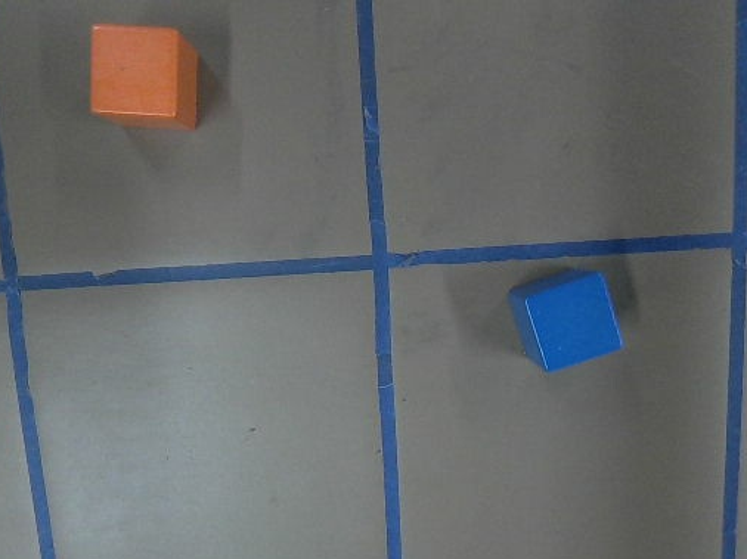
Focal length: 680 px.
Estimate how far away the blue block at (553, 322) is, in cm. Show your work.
True size ~ 5.7 cm
Opposite edges: (521, 333), (612, 304)
Size in pixels = sqrt((612 - 521)**2 + (333 - 304)**2) = 96 px
Depth = focal length * true size / size in pixels = 680 * 5.7 / 96 = 40.4 cm
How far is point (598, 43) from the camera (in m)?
0.43
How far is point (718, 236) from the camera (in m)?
0.45
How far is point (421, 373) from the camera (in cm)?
46.6
